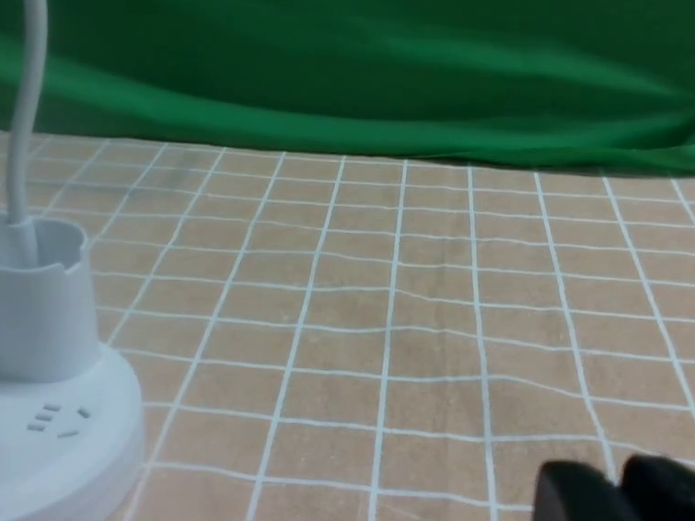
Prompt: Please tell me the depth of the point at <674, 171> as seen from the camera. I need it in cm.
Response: 61.9

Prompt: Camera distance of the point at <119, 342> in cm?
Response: 39.1

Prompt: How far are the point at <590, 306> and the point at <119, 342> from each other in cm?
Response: 24.7

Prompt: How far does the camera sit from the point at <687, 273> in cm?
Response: 49.7

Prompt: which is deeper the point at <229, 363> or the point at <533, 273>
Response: point at <533, 273>

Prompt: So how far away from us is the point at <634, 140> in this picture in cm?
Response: 62.5

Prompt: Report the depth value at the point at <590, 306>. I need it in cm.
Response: 45.6

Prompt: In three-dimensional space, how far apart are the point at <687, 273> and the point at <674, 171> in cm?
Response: 14.6

